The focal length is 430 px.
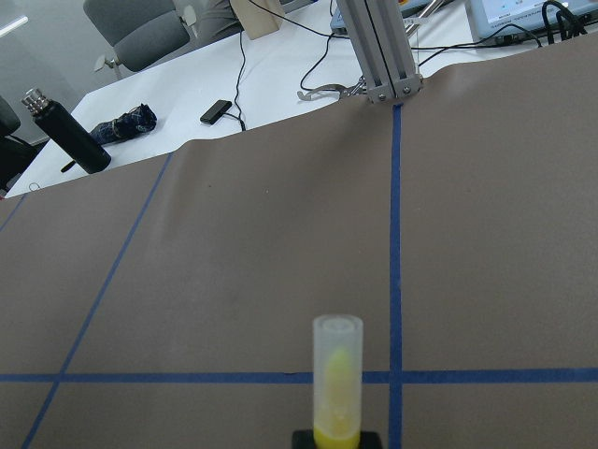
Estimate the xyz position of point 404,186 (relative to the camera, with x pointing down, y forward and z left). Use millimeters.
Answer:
(-40, 469, -114)

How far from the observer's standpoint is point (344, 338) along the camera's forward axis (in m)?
0.142

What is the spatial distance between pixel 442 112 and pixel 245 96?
0.583m

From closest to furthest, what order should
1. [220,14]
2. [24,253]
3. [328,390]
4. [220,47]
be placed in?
[328,390] → [24,253] → [220,47] → [220,14]

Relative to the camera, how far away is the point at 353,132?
567 millimetres

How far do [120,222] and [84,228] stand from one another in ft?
0.271

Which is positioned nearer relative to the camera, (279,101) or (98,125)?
(279,101)

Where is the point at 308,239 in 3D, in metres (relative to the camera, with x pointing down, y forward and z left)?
(0.019, 0.480, -0.011)

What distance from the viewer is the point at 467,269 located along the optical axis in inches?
14.79

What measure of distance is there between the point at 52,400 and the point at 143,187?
1.140ft

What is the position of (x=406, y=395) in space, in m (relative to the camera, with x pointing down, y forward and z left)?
(0.132, 0.332, -0.083)

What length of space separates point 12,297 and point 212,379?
17.60 inches

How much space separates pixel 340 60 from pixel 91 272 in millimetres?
636

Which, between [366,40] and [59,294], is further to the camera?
[59,294]

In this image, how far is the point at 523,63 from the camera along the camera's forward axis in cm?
51.1

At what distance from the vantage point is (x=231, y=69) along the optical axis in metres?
1.129

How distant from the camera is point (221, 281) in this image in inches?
19.59

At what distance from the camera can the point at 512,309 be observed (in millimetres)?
338

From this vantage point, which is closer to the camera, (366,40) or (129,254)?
(366,40)

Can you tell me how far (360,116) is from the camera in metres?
0.583

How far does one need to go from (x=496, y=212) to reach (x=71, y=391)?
49.4 centimetres

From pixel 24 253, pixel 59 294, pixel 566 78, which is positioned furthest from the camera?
pixel 24 253

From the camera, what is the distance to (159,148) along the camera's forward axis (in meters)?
1.015
